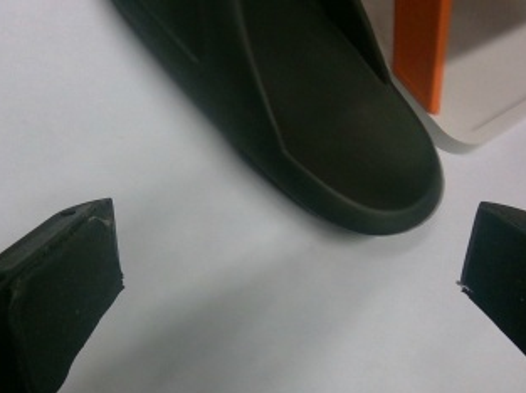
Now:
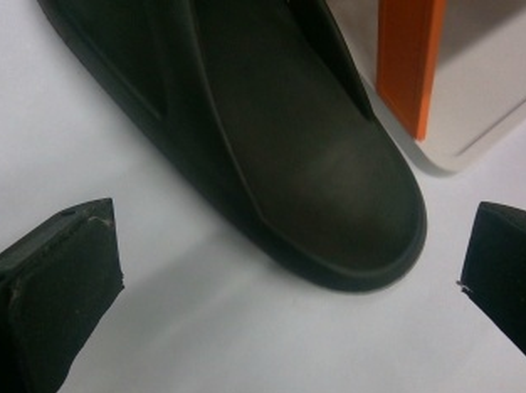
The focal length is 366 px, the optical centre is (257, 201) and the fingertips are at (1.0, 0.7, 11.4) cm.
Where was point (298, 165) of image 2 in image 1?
[320, 115]
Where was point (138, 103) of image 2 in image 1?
[178, 49]
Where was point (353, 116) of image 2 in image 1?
[372, 83]
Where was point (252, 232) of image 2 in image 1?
[276, 176]
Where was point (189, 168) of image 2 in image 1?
[219, 109]
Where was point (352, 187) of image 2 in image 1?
[371, 139]
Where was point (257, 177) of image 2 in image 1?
[282, 119]
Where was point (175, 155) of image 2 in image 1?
[207, 97]
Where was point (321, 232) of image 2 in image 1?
[340, 171]
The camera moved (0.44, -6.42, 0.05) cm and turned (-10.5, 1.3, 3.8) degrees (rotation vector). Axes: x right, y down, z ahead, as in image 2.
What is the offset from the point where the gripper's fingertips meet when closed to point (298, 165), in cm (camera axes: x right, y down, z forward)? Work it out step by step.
Same point in image 1: (320, 115)
Lens distortion: small
Corrected for the turn = (320, 115) rotated by (10.5, -1.3, -3.8) degrees = (307, 37)
Disparity in y = 37 - 165 = -128 px
Pixels from centre = 37 - 201 = -164 px
Depth = (focal length * move down - pixels from centre * move ahead) / disparity = (366 * (-6.42) - (-164) * 0.05) / (-128) = (-2349.72 - (-8.2)) / (-128) = -2341.52 / (-128) = 18.3 cm
Right of the camera = (x - centre x) * depth / focal length = (298 - 257) * 18.3 / 366 = 2.1 cm
Down from the camera = (y - centre y) * depth / focal length = (165 - 201) * 18.3 / 366 = -1.8 cm
Offset = (right, down, depth) - fingertips = (2.1, -1.8, 18.3) - (1.0, 0.7, 11.4) = (1.1, -2.5, 6.9) cm
Between the fingers? no
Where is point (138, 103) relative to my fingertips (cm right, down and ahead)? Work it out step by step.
Same point in image 1: (178, 49)
Lens distortion: small
Corrected for the turn = (178, 49) rotated by (10.5, -1.3, -3.8) degrees = (147, -32)
Disparity in y = -32 - 103 = -135 px
Pixels from centre = -32 - 201 = -233 px
Depth = (focal length * move down - pixels from centre * move ahead) / disparity = (366 * (-6.42) - (-233) * 0.05) / (-135) = (-2349.72 - (-11.65)) / (-135) = -2338.07 / (-135) = 17.3 cm
Right of the camera = (x - centre x) * depth / focal length = (138 - 257) * 17.3 / 366 = -5.6 cm
Down from the camera = (y - centre y) * depth / focal length = (103 - 201) * 17.3 / 366 = -4.6 cm
Offset = (right, down, depth) - fingertips = (-5.6, -4.6, 17.3) - (1.0, 0.7, 11.4) = (-6.6, -5.3, 5.9) cm
Between the fingers? no
